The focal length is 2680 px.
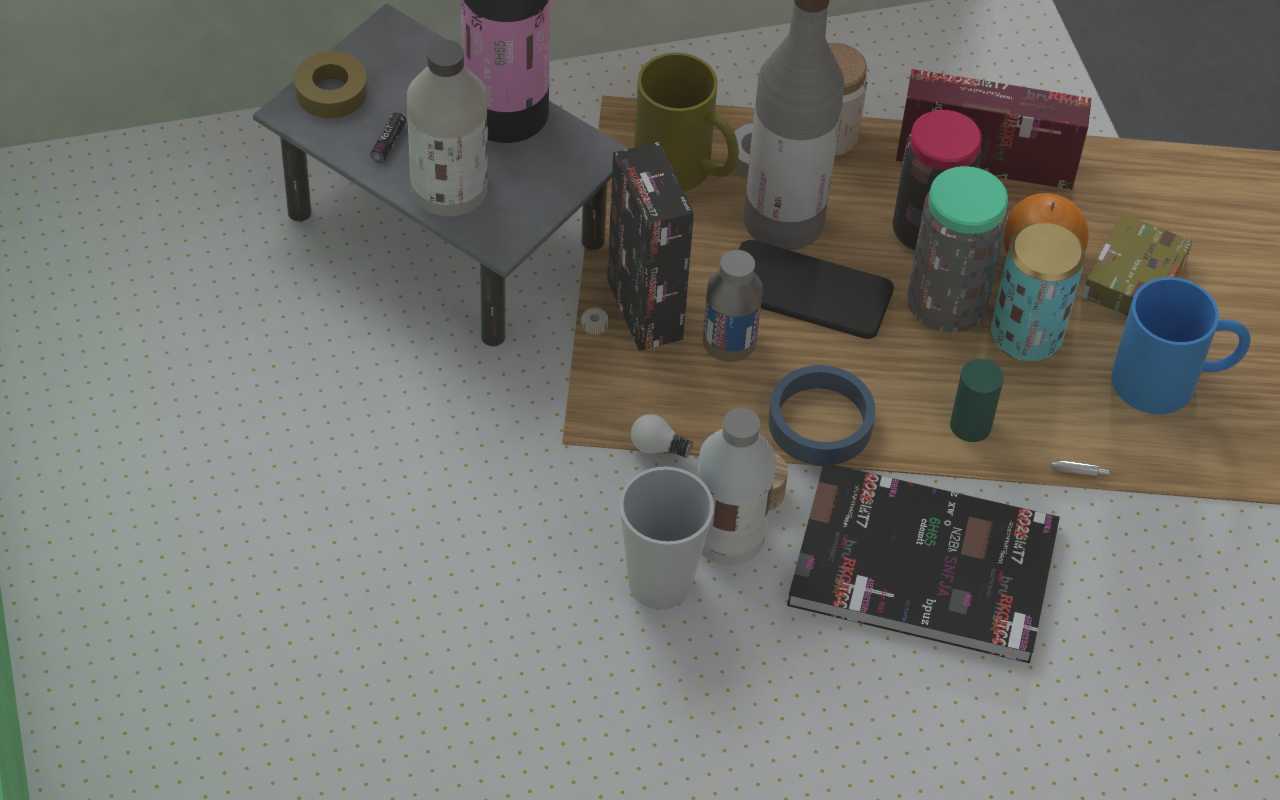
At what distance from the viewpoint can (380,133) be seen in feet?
7.78

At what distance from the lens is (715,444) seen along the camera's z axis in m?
2.18

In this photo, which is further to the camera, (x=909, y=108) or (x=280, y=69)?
(x=280, y=69)

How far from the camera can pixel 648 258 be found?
229.5 cm

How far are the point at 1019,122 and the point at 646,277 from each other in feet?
1.34

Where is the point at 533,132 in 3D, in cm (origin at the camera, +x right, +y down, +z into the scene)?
(-9.4, -23.7, 237.2)

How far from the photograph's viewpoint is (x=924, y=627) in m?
2.22

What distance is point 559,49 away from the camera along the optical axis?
2.81 metres

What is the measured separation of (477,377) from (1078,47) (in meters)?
1.65

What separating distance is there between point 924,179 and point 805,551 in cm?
37.1

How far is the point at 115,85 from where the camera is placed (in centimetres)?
268.8

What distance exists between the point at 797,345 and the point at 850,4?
0.60 meters

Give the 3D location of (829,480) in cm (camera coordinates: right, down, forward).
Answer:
(16.3, 6.9, 230.2)

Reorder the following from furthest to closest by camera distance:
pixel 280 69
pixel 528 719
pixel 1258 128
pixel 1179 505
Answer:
pixel 1258 128 → pixel 280 69 → pixel 1179 505 → pixel 528 719

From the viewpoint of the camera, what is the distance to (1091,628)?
2243 millimetres

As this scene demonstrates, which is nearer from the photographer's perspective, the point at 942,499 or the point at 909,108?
the point at 942,499

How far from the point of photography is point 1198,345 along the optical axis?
90.74 inches
